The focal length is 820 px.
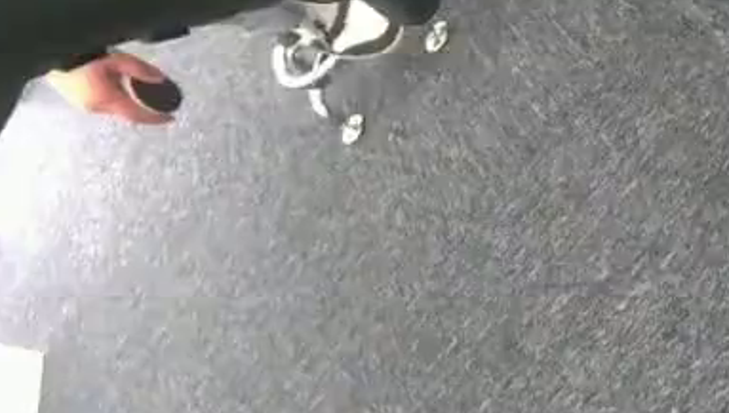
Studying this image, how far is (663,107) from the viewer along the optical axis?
680 mm

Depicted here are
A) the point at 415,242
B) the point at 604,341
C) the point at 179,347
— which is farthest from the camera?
the point at 179,347

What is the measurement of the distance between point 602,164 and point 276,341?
0.548 m

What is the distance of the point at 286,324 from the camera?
110.0 centimetres

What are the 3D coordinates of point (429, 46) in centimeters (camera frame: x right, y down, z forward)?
(8.3, -19.8, 102.6)

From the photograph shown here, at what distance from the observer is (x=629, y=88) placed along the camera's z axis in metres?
0.721

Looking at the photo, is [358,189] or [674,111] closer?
[674,111]

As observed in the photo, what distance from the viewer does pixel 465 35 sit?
3.192 feet

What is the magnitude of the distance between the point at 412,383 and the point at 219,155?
742 mm

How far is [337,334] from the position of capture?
3.253 feet

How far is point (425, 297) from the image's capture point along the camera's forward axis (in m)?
0.875

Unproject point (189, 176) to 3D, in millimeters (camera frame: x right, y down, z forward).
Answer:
(-298, -52, 1559)

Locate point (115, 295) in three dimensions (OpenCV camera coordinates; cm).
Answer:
(-44.9, 16.9, 165.0)

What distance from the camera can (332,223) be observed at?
108.3cm

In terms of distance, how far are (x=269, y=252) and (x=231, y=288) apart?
10.4 centimetres

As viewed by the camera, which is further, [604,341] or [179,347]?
[179,347]

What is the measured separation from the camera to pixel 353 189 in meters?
1.066

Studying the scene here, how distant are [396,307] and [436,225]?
101mm

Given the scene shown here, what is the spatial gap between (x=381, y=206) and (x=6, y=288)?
1.619m

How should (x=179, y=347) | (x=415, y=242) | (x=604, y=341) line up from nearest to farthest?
(x=604, y=341) → (x=415, y=242) → (x=179, y=347)

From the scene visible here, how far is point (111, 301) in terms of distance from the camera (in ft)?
5.460

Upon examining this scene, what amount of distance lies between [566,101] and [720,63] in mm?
174

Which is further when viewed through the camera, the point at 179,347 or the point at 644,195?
the point at 179,347
